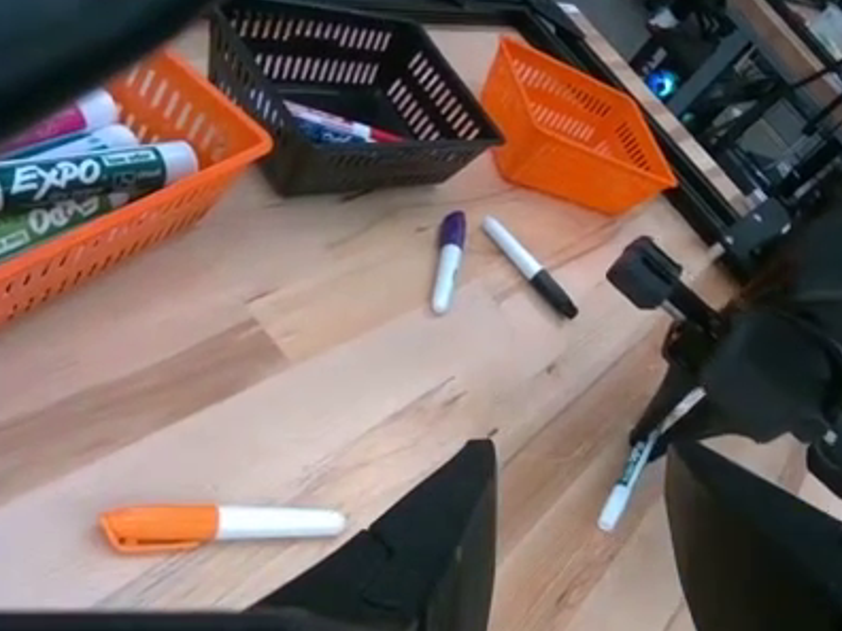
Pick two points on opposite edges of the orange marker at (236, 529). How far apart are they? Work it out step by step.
Real size ≈ 8.5 cm
Edge pixels: (103, 529), (341, 529)
Apparent size = 341 - 103 = 238 px
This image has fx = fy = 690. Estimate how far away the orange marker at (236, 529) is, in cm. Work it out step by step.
Distance from the camera = focal length * real size / apparent size = 690 * 8.5 / 238 = 24.6 cm
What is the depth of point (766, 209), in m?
0.746
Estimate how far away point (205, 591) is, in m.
0.245
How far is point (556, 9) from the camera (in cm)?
74.4
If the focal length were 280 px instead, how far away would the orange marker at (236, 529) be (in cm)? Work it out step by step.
Distance from the camera = focal length * real size / apparent size = 280 * 8.5 / 238 = 10.0 cm
